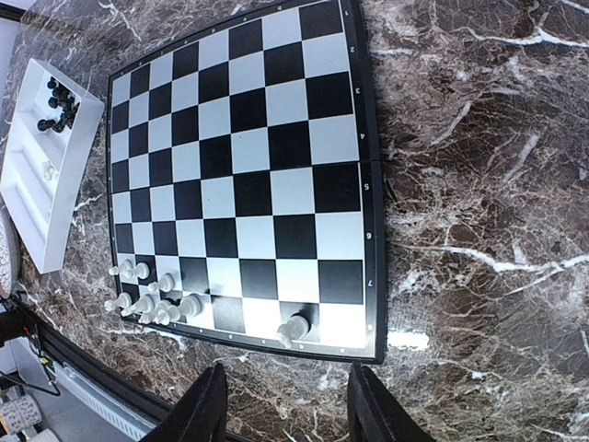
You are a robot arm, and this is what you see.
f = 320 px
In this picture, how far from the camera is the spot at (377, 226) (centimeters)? The spot at (377, 226) is at a depth of 19.8 cm.
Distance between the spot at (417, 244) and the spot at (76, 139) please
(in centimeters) The estimated distance from the spot at (76, 139) to the spot at (417, 244) is 37.5 cm.
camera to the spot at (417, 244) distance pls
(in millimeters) The camera sees the spot at (417, 244) at a depth of 203 mm.
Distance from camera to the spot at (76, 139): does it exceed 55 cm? no
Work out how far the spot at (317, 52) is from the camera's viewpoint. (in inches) Along the camera's viewing axis, the spot at (317, 52) is 8.0 in out.
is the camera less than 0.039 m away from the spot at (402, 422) no
